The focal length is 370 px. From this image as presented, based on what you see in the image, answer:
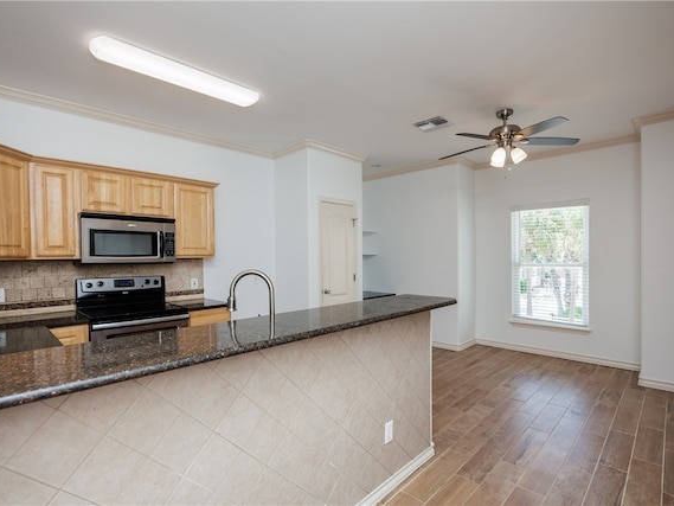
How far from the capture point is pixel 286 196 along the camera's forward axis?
4582 mm

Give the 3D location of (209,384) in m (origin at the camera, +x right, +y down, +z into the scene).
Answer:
(-0.49, 0.50, 1.39)

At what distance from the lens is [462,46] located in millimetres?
2433

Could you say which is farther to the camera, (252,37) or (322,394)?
(252,37)

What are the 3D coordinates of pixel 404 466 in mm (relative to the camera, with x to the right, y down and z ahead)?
(425, 1354, 2352)

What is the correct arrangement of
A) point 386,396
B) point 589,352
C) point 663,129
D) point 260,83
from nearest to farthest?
point 386,396 → point 260,83 → point 663,129 → point 589,352

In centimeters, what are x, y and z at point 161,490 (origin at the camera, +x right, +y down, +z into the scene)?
(-61, 82, 126)

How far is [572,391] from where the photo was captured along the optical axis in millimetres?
3809

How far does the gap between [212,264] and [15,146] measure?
199 cm

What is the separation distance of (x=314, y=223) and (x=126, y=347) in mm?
3200

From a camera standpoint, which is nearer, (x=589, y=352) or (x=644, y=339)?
(x=644, y=339)

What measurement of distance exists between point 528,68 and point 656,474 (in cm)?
287

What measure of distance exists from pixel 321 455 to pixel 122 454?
0.96 metres

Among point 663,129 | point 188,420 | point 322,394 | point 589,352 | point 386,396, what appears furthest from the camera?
point 589,352

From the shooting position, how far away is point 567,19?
218cm

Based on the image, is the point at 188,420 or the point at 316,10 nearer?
the point at 188,420

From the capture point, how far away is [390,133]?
4125 mm

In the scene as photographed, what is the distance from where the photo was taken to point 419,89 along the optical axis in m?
3.04

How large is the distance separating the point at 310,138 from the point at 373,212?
8.00ft

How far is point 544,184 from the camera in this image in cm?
507

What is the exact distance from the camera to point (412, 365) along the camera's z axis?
2403 mm

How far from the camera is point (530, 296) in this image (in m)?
5.25

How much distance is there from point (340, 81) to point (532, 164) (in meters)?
3.52
